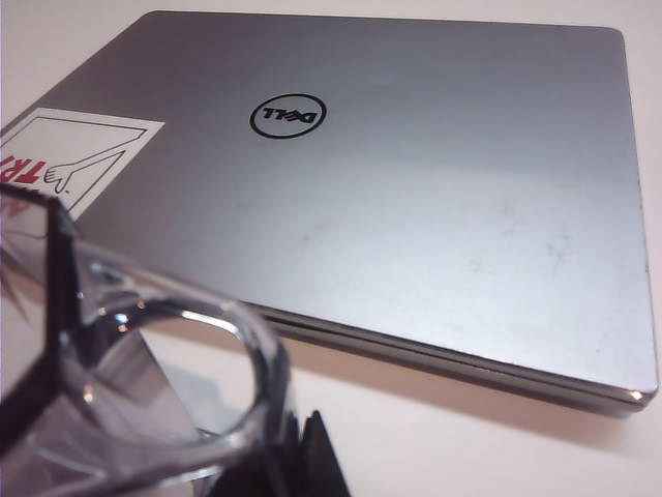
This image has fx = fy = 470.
Estimate depth: the point at <138, 63>. Give it in millimeters.
Answer:
302 mm.
Which one is more distant from the lens: the point at <260, 231> or the point at <635, 103>?
Answer:
The point at <635, 103>.
Compute the depth of the point at <189, 59> in camera coordinates. Give it in millimeters.
Answer:
298 mm.
the depth at the point at <146, 179>? Give it in millimeters.
Answer:
222 mm.
